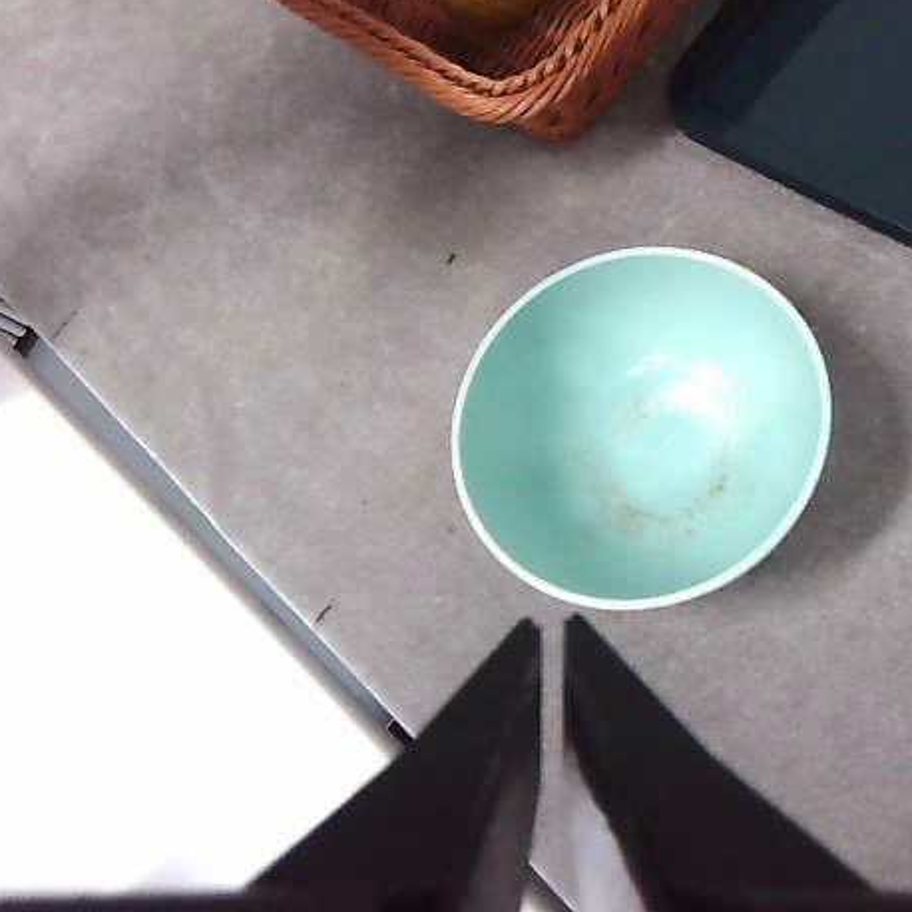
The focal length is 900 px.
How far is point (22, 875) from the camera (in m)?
0.353
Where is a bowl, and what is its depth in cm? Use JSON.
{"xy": [642, 425], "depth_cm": 33.1}
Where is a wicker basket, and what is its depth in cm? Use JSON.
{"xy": [502, 46], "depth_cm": 40.8}
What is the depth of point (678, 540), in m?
0.306
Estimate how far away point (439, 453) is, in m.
0.358
